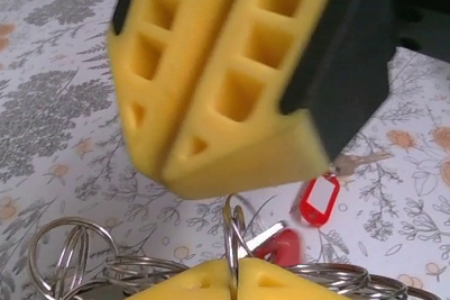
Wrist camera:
Q1. Along the tool's pointing axis, how far past the tip is the red-tagged key @ (319, 198)? Round it. Say it as you would aloud.
A1. seventeen centimetres

Q2. The red-tagged key @ (319, 198): left or right of the hand?
A2. right

